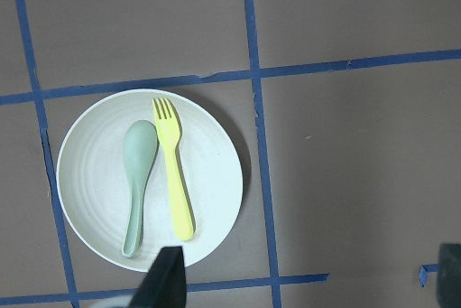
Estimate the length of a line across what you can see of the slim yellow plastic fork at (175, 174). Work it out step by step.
Physical span ≈ 15.6 cm
Opposite edges: (163, 98), (186, 240)
Apparent span = √((186 − 163)² + (240 − 98)²) = 144 px
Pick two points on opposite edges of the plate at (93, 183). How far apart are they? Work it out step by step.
Physical span ≈ 19.6 cm
Opposite edges: (58, 191), (240, 167)
Apparent span = √((240 − 58)² + (191 − 167)²) = 184 px
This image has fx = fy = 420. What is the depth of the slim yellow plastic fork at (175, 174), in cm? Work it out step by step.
Distance = focal length × physical span ÷ apparent span = 420 × 15.6 ÷ 144 = 45.5 cm
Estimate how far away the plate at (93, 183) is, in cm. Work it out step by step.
Distance = focal length × physical span ÷ apparent span = 420 × 19.6 ÷ 184 = 44.7 cm
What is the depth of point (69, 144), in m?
0.441
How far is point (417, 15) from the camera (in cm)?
43.3
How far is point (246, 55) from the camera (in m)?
0.444
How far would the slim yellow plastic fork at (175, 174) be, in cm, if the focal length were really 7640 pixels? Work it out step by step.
Distance = focal length × physical span ÷ apparent span = 7640 × 15.6 ÷ 144 = 827.7 cm
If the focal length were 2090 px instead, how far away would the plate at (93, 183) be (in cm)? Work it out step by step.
Distance = focal length × physical span ÷ apparent span = 2090 × 19.6 ÷ 184 = 222.6 cm
